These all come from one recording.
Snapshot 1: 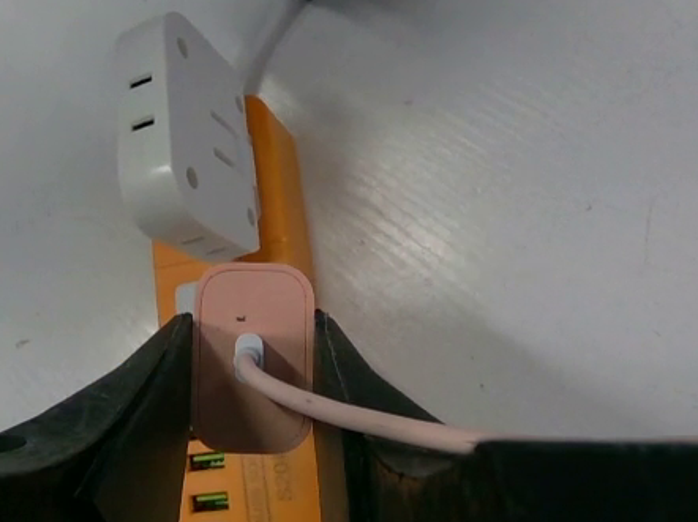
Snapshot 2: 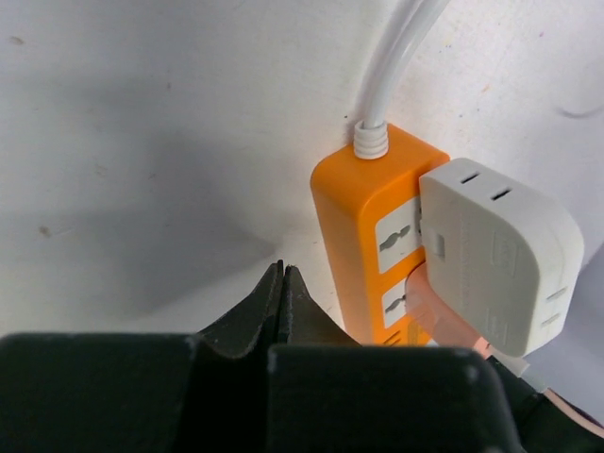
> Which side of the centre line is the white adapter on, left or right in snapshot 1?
Left
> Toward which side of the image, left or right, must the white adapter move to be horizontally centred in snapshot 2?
Left
